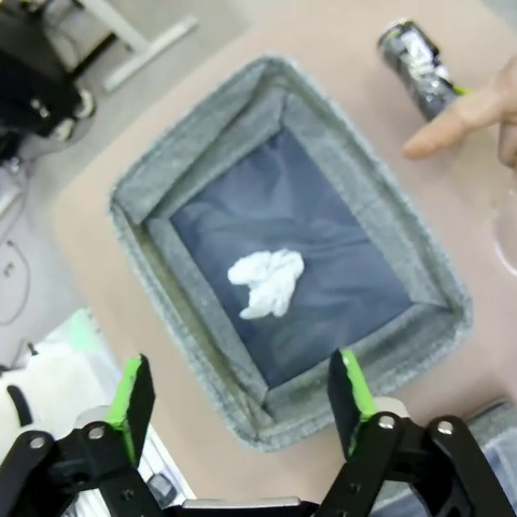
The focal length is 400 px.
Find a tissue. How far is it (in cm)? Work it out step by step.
Location: (265, 282)
Opposite edges: (264, 251), (269, 314)
Size in the image = sqrt((269 - 264)^2 + (314 - 251)^2) = 63 px
True size: about 5.7 cm
Depth = focal length * true size / size in the image = 400 * 5.7 / 63 = 36.2 cm
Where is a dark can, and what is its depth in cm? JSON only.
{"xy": [416, 63], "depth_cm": 29.5}
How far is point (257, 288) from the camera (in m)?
0.36
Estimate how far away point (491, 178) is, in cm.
30.4
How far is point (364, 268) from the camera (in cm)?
34.3
